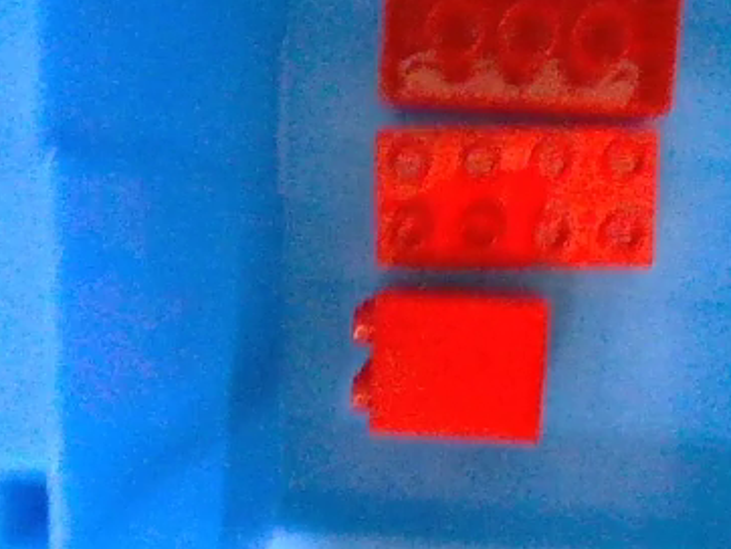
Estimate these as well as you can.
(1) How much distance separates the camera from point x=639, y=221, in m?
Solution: approximately 0.176 meters
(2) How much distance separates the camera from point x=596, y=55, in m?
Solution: approximately 0.174 meters
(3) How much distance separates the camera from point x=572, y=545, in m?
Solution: approximately 0.204 meters
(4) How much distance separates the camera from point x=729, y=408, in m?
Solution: approximately 0.196 meters
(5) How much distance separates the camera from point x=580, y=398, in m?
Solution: approximately 0.201 meters
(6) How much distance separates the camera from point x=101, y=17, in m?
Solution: approximately 0.113 meters
